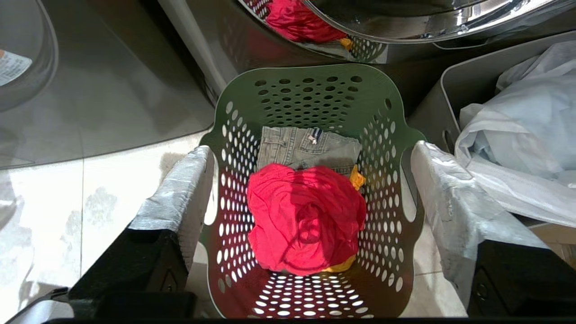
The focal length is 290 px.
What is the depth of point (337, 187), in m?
0.567
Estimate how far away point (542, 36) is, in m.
0.468
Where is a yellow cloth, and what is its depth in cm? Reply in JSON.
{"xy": [357, 179], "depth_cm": 61.8}
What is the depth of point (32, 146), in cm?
65.0
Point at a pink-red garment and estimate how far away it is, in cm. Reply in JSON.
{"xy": [306, 218], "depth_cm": 54.1}
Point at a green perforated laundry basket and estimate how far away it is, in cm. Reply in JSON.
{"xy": [310, 85], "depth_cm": 51.5}
